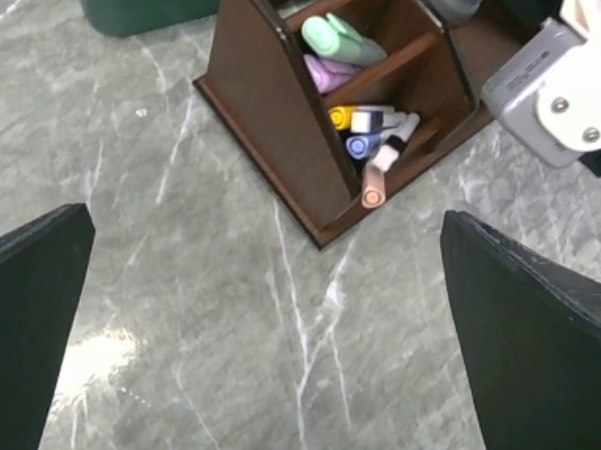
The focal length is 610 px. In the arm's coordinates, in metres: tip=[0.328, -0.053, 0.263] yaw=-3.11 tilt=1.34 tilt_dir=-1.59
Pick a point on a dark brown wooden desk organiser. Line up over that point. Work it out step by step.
Dark brown wooden desk organiser: at (258, 86)
Spot straight below the gripper: (196, 353)
Gap right in the image ≈ 0.019 m
Gap up in the image ≈ 0.140 m
Image right, in the arm's axes = (cos(yaw), sin(yaw)) = (cos(-3.11), sin(-3.11)) = (-1.000, -0.032)
Image up, in the arm's axes = (-sin(yaw), cos(yaw)) = (0.032, -1.000)
Move = gap right × image right + gap up × image up = 0.019 × (-1.000, -0.032) + 0.140 × (0.032, -1.000) = (-0.015, -0.141) m
Target = tip + move = (0.328, -0.053) + (-0.015, -0.141) = (0.313, -0.194) m
Length of the move = √((-0.015)² + (-0.141)²) = 0.142 m
Already lined up (within 0.02 m)? 0.142 ≥ 0.02, so no
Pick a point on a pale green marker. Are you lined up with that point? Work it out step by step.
Pale green marker: at (328, 35)
Spot straight below the gripper: (196, 353)
Gap right in the image ≈ 0.045 m
Gap up in the image ≈ 0.140 m
Image right, in the arm's axes = (cos(yaw), sin(yaw)) = (cos(-3.11), sin(-3.11)) = (-1.000, -0.032)
Image up, in the arm's axes = (-sin(yaw), cos(yaw)) = (0.032, -1.000)
Move = gap right × image right + gap up × image up = 0.045 × (-1.000, -0.032) + 0.140 × (0.032, -1.000) = (-0.041, -0.141) m
Target = tip + move = (0.328, -0.053) + (-0.041, -0.141) = (0.287, -0.194) m
Length of the move = √((-0.041)² + (-0.141)²) = 0.147 m
Lined up (within 0.02 m)? 0.147 ≥ 0.02, so no
